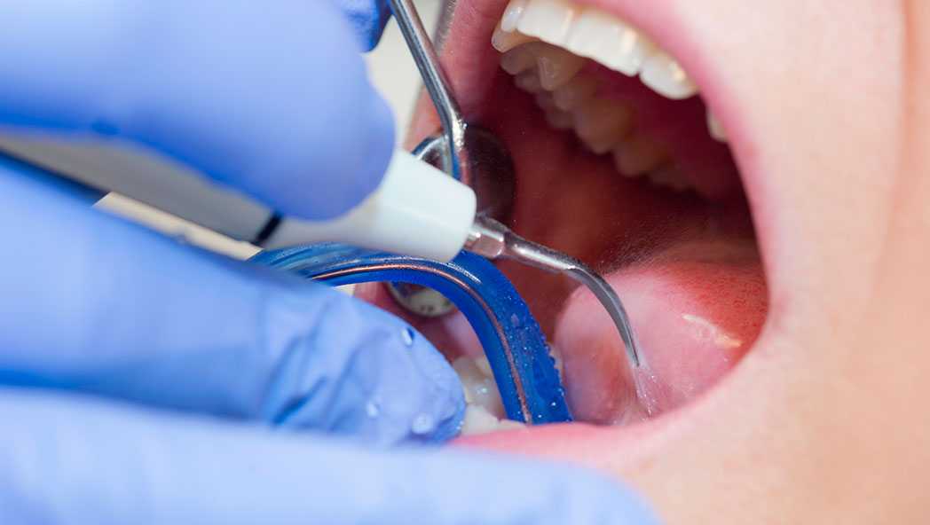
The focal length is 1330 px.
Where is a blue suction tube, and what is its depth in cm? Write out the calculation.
Pixel: (472, 299)
Endpoints: (264, 252), (570, 413)
Size in pixels = √((570 - 264)² + (413 - 252)²) = 346 px
Actual size ≈ 5.4 cm
Depth = focal length × actual size / size in pixels = 1330 × 5.4 / 346 = 20.8 cm
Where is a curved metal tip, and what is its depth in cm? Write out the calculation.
Pixel: (574, 272)
Endpoints: (483, 218), (641, 360)
Size in pixels = √((641 - 483)² + (360 - 218)²) = 212 px
Actual size ≈ 3.1 cm
Depth = focal length × actual size / size in pixels = 1330 × 3.1 / 212 = 19.4 cm
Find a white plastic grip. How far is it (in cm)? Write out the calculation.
Pixel: (398, 215)
Endpoints: (266, 242), (476, 201)
Size in pixels = √((476 - 266)² + (242 - 201)²) = 214 px
Actual size ≈ 2.6 cm
Depth = focal length × actual size / size in pixels = 1330 × 2.6 / 214 = 16.2 cm
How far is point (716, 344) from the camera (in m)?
0.20
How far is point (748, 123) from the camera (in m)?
0.17
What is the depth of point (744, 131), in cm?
16.9
